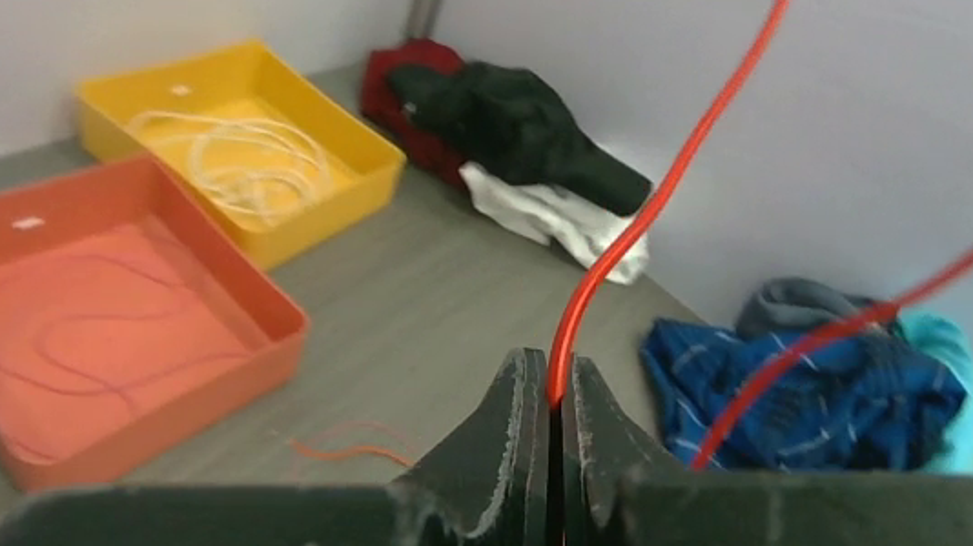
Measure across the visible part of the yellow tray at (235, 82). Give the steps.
Real size ≈ 22.0 cm
Edges: (135, 71), (358, 219)
Apparent size = sqrt((358 - 135)^2 + (219 - 71)^2) = 268 px
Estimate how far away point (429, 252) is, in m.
0.68
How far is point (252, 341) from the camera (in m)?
0.54
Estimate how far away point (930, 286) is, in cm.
68.0
